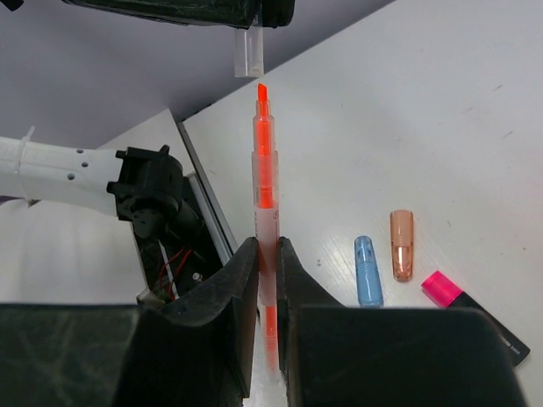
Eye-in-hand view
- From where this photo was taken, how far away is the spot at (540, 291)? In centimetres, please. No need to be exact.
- around 33 cm
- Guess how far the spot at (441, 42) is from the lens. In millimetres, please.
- around 555 mm
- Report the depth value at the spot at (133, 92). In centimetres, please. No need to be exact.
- around 63 cm
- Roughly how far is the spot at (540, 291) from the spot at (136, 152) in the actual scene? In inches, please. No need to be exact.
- around 18 in
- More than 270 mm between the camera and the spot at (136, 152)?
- yes
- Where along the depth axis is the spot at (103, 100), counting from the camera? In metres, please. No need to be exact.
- around 0.62 m
